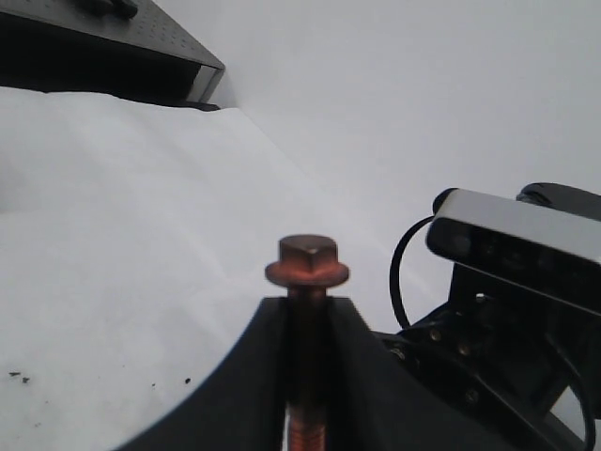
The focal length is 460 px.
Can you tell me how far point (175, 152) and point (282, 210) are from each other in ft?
0.529

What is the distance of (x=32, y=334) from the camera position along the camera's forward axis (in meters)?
0.289

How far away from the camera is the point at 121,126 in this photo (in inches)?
22.13

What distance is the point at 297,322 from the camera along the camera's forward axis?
10.6 cm

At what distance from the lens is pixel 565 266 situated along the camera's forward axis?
14.9 centimetres

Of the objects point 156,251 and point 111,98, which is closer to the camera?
point 156,251

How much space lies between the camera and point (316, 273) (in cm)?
10.5

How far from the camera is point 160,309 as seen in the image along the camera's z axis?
36.6 cm

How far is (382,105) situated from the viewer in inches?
28.46

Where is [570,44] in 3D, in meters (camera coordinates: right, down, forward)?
(0.344, -0.206, 0.599)

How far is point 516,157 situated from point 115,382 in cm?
57.1

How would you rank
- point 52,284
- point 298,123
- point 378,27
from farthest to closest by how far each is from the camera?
1. point 298,123
2. point 378,27
3. point 52,284

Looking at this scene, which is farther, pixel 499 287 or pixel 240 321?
pixel 240 321

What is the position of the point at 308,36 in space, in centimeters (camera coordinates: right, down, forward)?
(1.2, -27.9, 76.8)

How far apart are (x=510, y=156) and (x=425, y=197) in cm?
13.0

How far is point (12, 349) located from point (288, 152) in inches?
23.14

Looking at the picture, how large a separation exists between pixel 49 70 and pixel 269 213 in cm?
32.4

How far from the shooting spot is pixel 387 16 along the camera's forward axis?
27.58 inches

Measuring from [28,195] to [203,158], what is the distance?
26.6 cm

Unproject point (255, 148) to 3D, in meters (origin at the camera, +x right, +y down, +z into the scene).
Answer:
(-0.075, -0.094, 0.765)

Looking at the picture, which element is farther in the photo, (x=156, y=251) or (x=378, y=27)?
(x=378, y=27)

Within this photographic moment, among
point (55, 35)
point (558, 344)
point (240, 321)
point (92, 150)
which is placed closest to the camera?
point (558, 344)

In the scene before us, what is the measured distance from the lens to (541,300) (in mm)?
165
